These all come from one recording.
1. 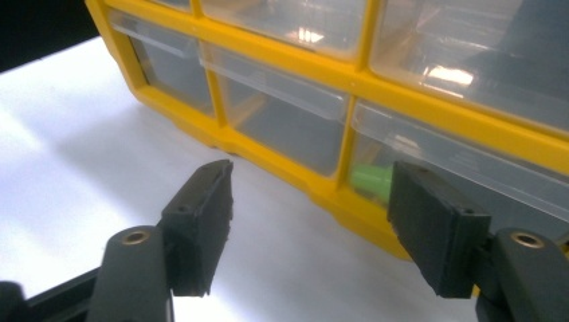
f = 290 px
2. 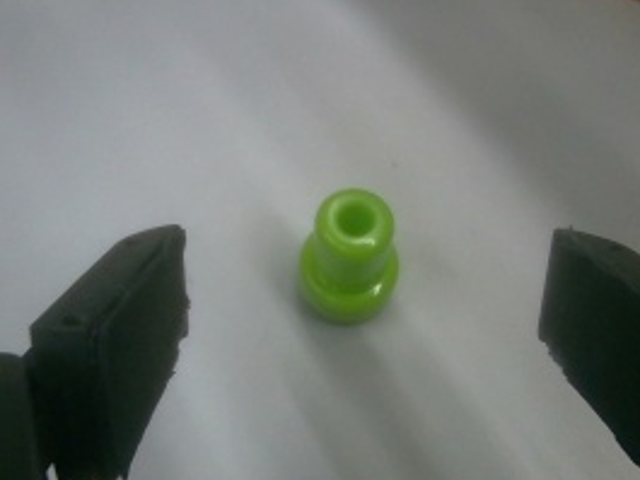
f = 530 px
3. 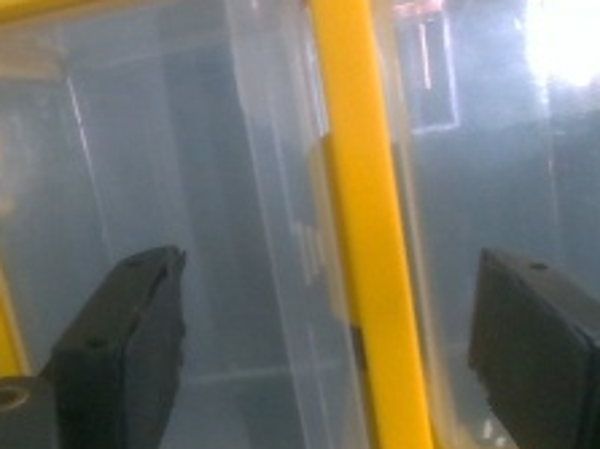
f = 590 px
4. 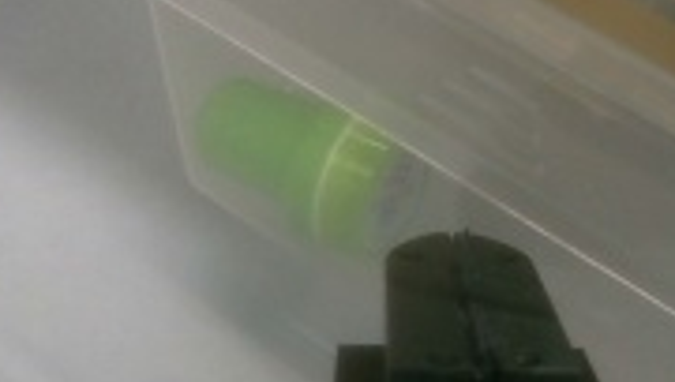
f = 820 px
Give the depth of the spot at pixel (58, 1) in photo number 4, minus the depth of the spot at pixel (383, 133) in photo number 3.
0.088 meters
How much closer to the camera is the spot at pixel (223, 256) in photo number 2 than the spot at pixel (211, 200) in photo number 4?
0.026 meters
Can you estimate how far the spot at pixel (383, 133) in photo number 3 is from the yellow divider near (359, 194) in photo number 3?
0.013 meters
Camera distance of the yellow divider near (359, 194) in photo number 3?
0.121 meters
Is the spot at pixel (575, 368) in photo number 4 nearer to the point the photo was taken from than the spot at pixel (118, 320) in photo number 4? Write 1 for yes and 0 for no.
1
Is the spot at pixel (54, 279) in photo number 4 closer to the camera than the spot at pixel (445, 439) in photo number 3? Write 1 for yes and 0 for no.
0
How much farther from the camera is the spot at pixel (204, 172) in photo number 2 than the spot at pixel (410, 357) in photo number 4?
0.085 meters
